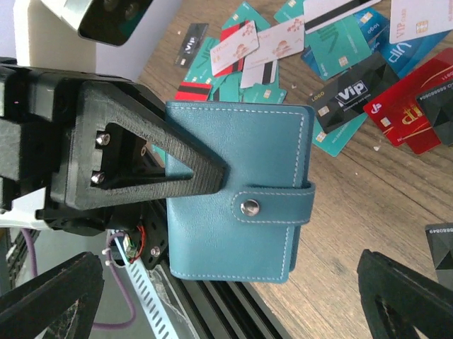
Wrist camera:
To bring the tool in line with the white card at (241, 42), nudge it right.
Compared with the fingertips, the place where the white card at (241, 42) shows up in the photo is higher.
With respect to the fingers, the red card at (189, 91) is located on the left.
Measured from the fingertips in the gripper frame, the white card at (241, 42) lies 1.8 centimetres to the right, 7.0 centimetres up and 38.2 centimetres forward.
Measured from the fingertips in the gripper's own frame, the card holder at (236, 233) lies 0.4 centimetres to the right, 2.7 centimetres down and 5.4 centimetres forward.
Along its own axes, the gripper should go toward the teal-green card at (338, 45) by 12.5 centimetres to the right and 6.8 centimetres up.
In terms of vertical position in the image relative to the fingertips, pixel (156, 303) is further down.
